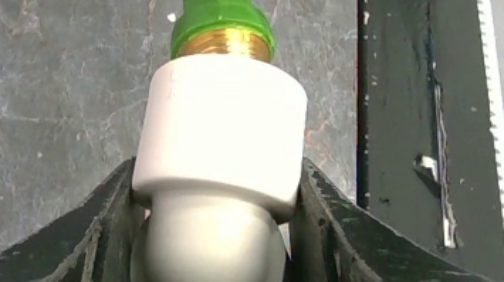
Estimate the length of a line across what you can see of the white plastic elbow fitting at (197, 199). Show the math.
Physical size ≈ 3.3 cm
Endpoints: (136, 195), (293, 207)
Size in the image = √((293 − 136)² + (207 − 195)²) = 157 px
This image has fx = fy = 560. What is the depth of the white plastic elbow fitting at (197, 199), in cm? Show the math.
Distance from the camera = focal length × physical size ÷ size in the image = 560 × 3.3 ÷ 157 = 11.8 cm
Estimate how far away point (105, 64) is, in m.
0.38
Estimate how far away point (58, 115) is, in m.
0.36
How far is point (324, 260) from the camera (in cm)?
9.3
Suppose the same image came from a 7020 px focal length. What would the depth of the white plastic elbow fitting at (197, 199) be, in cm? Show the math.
Distance from the camera = focal length × physical size ÷ size in the image = 7020 × 3.3 ÷ 157 = 147.6 cm
